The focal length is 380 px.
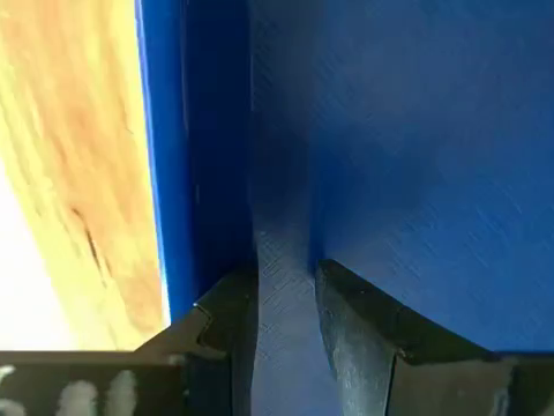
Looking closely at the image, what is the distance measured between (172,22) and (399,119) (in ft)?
0.21

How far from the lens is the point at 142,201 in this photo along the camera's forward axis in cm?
10.7

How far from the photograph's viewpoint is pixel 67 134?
99 mm

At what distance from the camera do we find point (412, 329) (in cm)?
6.7

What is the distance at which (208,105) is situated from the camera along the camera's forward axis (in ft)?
0.32

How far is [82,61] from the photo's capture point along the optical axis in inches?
3.66

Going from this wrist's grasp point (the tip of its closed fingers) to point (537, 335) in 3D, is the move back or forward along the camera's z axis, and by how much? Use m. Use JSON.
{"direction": "forward", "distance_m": 0.019}

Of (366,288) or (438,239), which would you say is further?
(438,239)

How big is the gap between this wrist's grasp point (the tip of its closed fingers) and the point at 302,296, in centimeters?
1.3

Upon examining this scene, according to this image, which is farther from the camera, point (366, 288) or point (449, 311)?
point (449, 311)

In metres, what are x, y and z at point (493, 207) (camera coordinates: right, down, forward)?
(0.064, 0.000, 0.113)

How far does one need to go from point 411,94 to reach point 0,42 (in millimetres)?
106

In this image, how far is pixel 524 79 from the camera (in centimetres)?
10.2

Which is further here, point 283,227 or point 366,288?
point 283,227

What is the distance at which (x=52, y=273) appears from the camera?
112mm

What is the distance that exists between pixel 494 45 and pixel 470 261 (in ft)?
0.20

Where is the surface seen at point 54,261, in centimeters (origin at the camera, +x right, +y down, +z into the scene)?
(-6.8, 1.7, 11.1)

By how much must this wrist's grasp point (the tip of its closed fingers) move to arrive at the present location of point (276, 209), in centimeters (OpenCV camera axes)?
(-0.4, -1.9, -0.1)

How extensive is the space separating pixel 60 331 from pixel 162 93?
0.284 feet

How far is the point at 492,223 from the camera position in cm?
11.5

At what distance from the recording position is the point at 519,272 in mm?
121

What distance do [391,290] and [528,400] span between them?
0.274ft

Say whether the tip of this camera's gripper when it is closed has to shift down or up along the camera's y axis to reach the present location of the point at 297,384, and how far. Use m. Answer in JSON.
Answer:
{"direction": "down", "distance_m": 0.042}

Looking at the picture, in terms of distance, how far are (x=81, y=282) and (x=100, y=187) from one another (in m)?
0.03

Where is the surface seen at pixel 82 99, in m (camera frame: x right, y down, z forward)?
(-0.052, -0.029, 0.096)
